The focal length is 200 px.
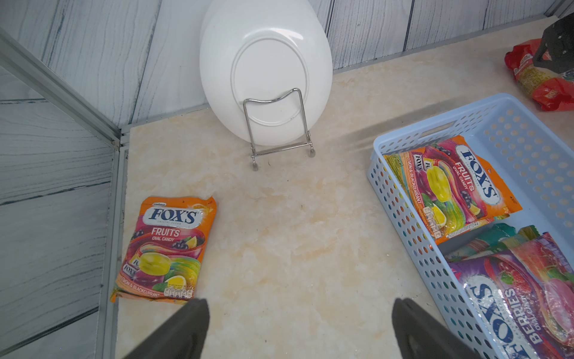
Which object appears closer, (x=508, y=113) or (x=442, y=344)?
(x=442, y=344)

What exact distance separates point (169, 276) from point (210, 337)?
0.10 m

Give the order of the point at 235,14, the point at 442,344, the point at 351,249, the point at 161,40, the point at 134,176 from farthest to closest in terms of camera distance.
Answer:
1. the point at 134,176
2. the point at 161,40
3. the point at 351,249
4. the point at 235,14
5. the point at 442,344

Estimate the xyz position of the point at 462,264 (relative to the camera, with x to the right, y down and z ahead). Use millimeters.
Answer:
(218, 90, 261)

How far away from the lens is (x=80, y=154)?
1.268 feet

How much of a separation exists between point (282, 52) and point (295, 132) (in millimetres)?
115

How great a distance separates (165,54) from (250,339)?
1.562ft

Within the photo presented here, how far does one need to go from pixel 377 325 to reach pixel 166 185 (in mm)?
415

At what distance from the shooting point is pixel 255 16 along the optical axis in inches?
9.82

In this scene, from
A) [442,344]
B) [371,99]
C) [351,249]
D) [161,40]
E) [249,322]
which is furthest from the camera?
[371,99]

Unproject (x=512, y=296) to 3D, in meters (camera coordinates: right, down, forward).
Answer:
(0.258, 0.116, 0.235)

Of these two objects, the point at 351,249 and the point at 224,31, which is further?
the point at 351,249

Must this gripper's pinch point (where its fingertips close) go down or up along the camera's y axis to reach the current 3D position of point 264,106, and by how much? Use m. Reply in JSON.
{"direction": "up", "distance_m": 0.168}

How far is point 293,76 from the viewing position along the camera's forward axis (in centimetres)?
28.8

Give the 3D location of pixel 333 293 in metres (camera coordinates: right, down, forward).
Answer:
(0.058, 0.144, 0.299)

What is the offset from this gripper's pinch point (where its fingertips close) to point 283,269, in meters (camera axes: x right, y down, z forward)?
(-0.016, 0.066, 0.219)

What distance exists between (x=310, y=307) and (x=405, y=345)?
236 mm

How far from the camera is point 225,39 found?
25.7 cm

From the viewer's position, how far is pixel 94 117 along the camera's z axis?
0.41 m

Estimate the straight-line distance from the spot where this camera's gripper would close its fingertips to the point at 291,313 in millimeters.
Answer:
228

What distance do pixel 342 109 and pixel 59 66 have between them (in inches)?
20.29

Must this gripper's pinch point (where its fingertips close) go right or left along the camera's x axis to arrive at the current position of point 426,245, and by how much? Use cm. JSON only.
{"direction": "right", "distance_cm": 17.0}

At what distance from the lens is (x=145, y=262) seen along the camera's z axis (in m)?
0.30

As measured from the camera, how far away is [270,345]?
0.910 ft

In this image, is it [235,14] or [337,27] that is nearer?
[235,14]

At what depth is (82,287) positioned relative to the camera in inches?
12.91

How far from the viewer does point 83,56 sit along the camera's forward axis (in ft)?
1.13
